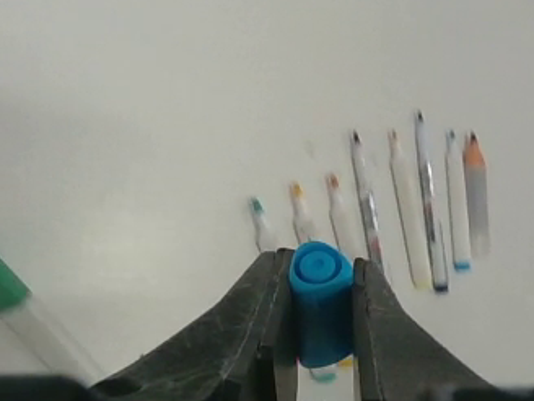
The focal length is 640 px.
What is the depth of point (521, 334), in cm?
59.9
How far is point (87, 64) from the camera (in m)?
0.262
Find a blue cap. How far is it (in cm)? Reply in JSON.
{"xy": [323, 273], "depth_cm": 13.2}
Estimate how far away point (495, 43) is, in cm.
61.5
